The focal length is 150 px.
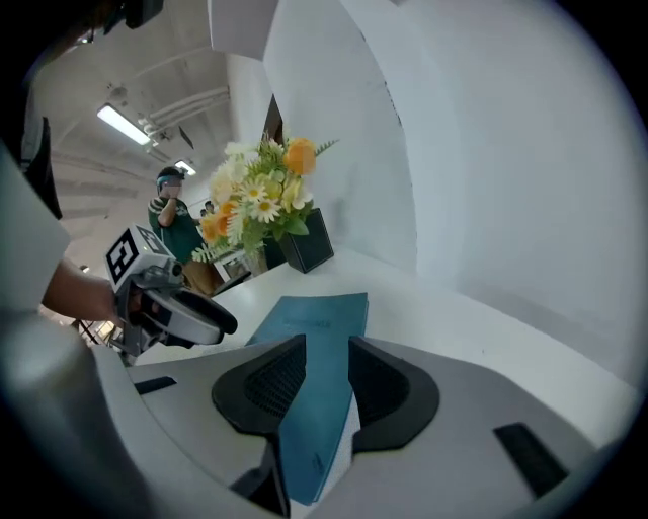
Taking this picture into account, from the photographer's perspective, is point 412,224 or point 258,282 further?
point 258,282

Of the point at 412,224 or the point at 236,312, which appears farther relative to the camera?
the point at 236,312

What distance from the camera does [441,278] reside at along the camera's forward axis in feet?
0.83

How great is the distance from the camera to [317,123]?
0.26 meters

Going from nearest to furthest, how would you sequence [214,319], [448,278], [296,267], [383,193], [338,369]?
[338,369] → [214,319] → [383,193] → [448,278] → [296,267]

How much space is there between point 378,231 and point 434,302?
0.15 meters

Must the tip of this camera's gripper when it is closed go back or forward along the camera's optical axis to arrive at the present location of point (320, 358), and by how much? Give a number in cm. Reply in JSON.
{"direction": "forward", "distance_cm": 3.7}

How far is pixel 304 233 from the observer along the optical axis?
0.24m

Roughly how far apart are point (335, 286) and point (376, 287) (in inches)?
2.80

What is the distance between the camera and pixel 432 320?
0.15 m

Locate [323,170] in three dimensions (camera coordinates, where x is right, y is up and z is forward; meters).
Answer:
(-0.007, 0.213, 0.333)

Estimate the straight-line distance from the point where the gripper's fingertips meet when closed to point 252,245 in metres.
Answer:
0.13

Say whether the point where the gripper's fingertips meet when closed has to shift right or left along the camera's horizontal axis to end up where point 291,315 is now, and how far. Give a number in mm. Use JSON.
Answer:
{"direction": "left", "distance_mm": 45}

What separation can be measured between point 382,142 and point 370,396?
0.877 feet

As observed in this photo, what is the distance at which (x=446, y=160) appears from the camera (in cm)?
17.7

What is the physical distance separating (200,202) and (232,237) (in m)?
5.60

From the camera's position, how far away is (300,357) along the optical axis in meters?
0.10

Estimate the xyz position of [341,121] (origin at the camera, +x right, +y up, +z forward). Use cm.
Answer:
(2.6, 23.8, 20.6)

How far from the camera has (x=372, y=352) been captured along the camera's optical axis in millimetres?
78

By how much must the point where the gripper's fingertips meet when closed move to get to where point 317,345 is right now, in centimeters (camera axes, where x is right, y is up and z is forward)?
(-0.3, -4.3, 5.2)

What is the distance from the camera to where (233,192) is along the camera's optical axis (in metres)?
0.15

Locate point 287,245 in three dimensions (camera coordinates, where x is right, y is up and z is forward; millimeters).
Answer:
(-88, 32, 332)

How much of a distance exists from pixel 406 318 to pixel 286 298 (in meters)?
0.19

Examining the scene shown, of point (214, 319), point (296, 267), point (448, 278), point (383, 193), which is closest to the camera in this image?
point (214, 319)

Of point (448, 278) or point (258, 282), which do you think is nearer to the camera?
point (448, 278)

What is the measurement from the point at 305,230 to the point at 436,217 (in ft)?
0.69

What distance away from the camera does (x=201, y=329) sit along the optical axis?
0.13 meters
